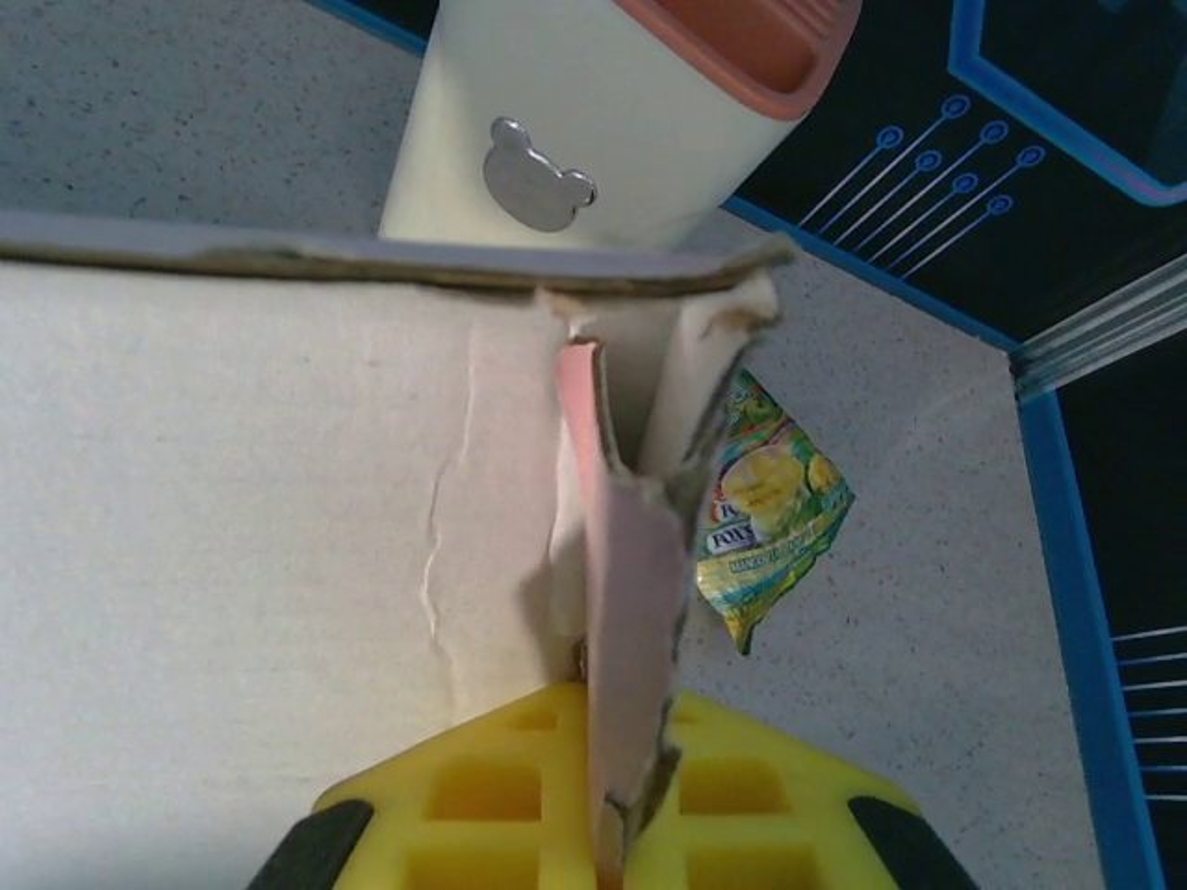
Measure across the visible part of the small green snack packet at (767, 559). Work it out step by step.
Real size ≈ 13.0 cm
Edges: (747, 656), (797, 426)
Size in the image = sqrt((797 - 747)^2 + (656 - 426)^2) = 235 px
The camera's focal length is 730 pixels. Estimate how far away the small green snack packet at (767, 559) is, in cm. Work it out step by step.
Distance = focal length * real size / size in the image = 730 * 13.0 / 235 = 40.4 cm
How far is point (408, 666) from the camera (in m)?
0.113
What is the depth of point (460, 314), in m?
0.110
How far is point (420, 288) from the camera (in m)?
0.110
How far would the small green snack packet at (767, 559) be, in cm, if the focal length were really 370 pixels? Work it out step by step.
Distance = focal length * real size / size in the image = 370 * 13.0 / 235 = 20.5 cm
